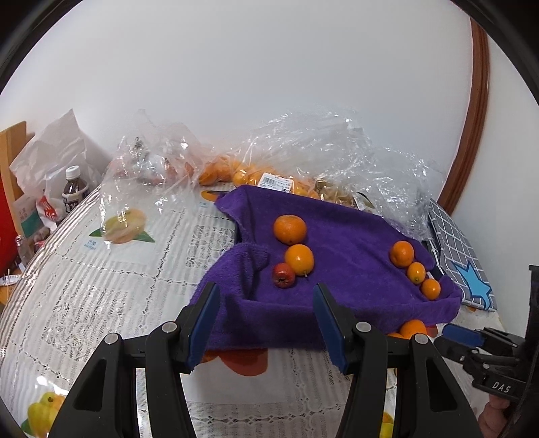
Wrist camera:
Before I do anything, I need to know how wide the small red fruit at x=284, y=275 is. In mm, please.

23 millimetres

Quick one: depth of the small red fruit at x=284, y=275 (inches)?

7.6 inches

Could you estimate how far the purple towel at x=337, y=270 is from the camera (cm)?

24.2 centimetres

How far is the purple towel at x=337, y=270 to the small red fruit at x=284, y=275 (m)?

0.087 metres

